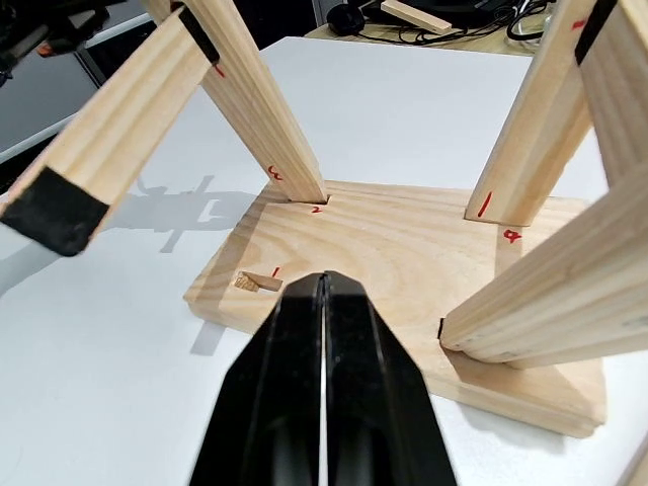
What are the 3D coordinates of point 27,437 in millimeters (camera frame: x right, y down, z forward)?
(-205, 123, 208)

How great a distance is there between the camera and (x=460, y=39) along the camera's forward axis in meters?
0.46

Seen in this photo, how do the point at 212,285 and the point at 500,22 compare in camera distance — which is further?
the point at 500,22

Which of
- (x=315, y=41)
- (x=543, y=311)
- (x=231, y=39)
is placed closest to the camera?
(x=543, y=311)

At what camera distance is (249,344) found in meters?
0.07

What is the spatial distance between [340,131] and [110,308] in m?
0.30

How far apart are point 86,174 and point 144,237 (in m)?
0.23

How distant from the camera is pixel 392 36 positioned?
0.53m

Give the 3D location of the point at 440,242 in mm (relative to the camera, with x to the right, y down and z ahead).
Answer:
(75, -12, 197)

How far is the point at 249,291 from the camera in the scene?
8.51 inches

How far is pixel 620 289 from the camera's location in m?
0.07

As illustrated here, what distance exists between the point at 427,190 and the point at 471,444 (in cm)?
16.2

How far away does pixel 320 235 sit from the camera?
0.743 feet

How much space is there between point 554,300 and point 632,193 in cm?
3.3

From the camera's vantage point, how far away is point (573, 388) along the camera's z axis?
0.13 m

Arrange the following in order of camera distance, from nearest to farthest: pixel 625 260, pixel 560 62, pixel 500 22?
pixel 625 260
pixel 560 62
pixel 500 22

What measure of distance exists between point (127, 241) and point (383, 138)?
29.3 cm

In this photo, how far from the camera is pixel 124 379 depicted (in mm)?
221

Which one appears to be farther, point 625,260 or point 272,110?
point 272,110

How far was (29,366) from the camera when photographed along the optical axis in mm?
249

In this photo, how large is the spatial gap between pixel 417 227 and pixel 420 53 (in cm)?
37.1

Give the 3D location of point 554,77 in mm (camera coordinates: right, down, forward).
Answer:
(97, -77, 129)

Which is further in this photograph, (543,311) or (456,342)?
(456,342)
